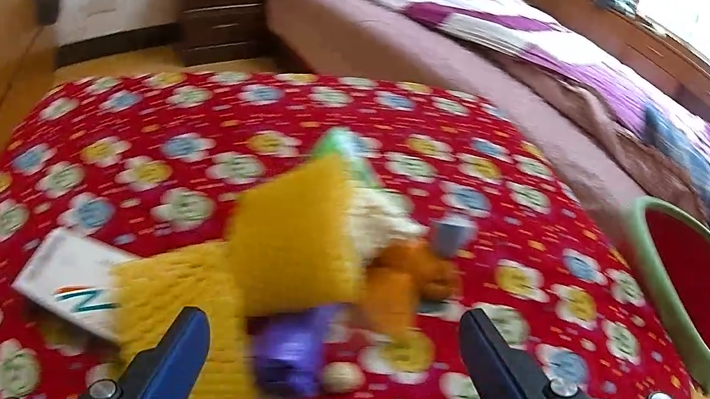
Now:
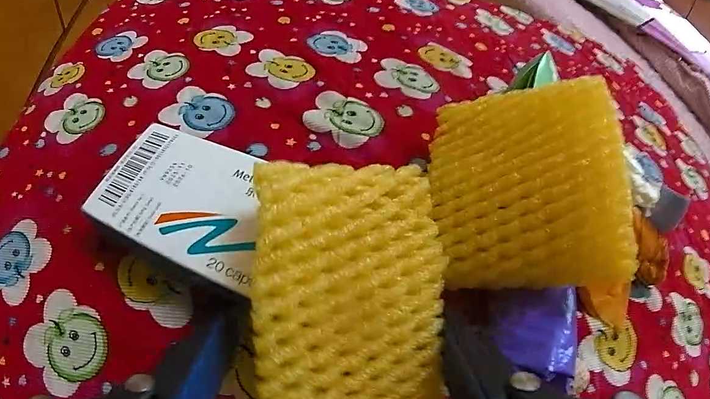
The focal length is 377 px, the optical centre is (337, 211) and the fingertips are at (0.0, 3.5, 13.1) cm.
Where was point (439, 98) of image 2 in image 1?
[261, 180]
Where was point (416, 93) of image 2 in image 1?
[241, 179]
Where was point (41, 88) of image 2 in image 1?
out of view
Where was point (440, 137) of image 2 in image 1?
[239, 215]
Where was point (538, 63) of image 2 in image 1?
[327, 141]
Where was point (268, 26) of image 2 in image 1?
[138, 135]
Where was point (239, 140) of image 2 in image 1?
[113, 233]
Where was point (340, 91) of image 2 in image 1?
[185, 187]
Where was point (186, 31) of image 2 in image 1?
[78, 145]
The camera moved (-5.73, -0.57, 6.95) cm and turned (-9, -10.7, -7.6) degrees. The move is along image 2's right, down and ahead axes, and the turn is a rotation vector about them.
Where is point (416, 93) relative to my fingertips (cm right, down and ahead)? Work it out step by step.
In image 1: (241, 179)
Lens distortion: too large to triangulate
Depth by eye ≈ 20.0 cm
Right of the camera ≈ 4.4 cm
Down from the camera ≈ -6.6 cm
Offset = (right, down, depth) − fingertips = (4.4, -6.6, 20.0) − (0.0, 3.5, 13.1) = (4.4, -10.1, 6.9) cm
Would closing now pinch that exact spot? no
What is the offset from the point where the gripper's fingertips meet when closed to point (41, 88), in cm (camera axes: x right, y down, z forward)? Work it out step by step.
In image 1: out of view, so can't triangulate
Depth by eye ≈ 17.8 cm
Right of the camera ≈ -19.2 cm
Down from the camera ≈ -8.0 cm
Offset = (right, down, depth) − fingertips = (-19.2, -8.0, 17.8) − (0.0, 3.5, 13.1) = (-19.2, -11.5, 4.7) cm
Would closing now pinch that exact spot? no
